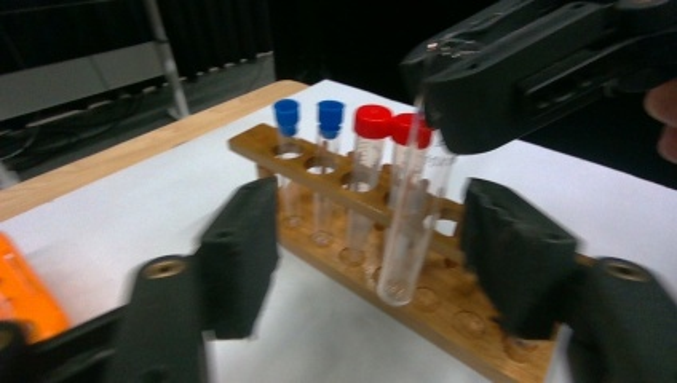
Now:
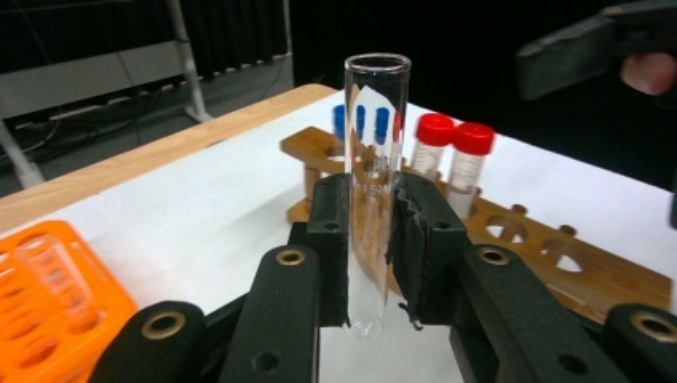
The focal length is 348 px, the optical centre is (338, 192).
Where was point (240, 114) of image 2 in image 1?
[208, 113]
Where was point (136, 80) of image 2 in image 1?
[111, 83]
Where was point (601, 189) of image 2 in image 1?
[569, 177]
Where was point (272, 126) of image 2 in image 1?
[238, 125]
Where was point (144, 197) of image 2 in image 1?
[99, 203]
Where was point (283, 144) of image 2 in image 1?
[231, 143]
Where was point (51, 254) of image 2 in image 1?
out of view
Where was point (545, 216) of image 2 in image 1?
hidden
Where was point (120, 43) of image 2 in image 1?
[98, 46]
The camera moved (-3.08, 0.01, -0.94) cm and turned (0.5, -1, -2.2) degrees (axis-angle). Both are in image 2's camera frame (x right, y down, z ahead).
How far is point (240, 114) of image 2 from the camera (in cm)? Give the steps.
Same point in image 1: (208, 113)
Lens distortion: small
With the camera's turn undone = (208, 113) rotated by (-0.5, 1, 2.2) degrees = (218, 112)
Parallax in x = 218 − 240 = -22 px
Pixels from centre = 218 − 338 = -120 px
Depth = (focal length × move right − pixels from centre × move ahead) / parallax = (348 × (-3.08) − (-120) × (-0.94)) / (-22) = (-1071.84 − 112.8) / (-22) = -1184.64 / (-22) = 53.8 cm
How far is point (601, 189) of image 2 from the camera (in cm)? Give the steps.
Same point in image 1: (569, 177)
Lens distortion: small
With the camera's turn undone = (569, 177) rotated by (-0.5, 1, 2.2) degrees = (578, 189)
Parallax in x = 578 − 601 = -23 px
Pixels from centre = 578 − 338 = 240 px
Depth = (focal length × move right − pixels from centre × move ahead) / parallax = (348 × (-3.08) − 240 × (-0.94)) / (-23) = (-1071.84 − (-225.6)) / (-23) = -846.24 / (-23) = 36.8 cm
